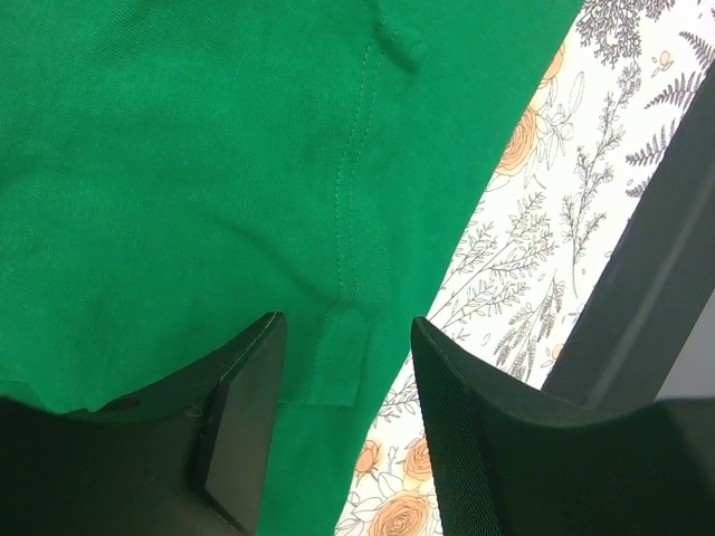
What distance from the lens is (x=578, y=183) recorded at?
23.5 cm

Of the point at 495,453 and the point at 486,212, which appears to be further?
the point at 486,212

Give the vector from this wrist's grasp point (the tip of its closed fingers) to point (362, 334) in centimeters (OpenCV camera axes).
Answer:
(0.7, 1.0, 4.4)

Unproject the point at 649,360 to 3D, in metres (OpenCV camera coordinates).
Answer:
(0.216, 0.063, 0.310)

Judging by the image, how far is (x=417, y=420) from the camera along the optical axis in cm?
23.1

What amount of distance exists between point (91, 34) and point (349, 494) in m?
0.220

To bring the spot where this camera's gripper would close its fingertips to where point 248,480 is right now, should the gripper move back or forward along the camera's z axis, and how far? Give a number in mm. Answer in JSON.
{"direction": "back", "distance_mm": 49}

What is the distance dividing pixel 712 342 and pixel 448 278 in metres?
0.274

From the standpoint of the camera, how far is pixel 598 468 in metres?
0.042

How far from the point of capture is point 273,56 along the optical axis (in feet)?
0.470

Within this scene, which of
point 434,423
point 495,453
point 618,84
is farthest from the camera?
point 618,84

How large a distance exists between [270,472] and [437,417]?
0.393 ft

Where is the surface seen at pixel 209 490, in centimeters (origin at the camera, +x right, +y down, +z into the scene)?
(-2.3, 3.7, 7.3)

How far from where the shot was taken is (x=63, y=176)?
12.0cm

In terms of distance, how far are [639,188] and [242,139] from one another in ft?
0.780

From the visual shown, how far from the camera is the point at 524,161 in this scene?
8.50 inches

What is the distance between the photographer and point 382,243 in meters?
0.187

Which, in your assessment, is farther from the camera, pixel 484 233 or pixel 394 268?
pixel 484 233

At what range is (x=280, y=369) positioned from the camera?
14.2 centimetres

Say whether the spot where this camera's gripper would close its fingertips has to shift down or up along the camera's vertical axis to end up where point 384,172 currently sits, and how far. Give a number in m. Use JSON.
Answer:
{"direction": "up", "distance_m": 0.059}

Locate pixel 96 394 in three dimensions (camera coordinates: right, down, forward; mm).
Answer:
(-81, 39, 139)

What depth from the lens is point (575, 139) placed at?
0.743 feet

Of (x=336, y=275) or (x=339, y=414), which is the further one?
(x=339, y=414)

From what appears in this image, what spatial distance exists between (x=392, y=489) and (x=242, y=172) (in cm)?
18.6

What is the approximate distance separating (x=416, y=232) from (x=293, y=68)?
8.5cm

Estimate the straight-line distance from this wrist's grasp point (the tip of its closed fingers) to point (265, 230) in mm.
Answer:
43

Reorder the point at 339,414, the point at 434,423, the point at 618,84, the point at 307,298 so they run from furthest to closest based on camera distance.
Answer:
the point at 618,84 → the point at 339,414 → the point at 307,298 → the point at 434,423
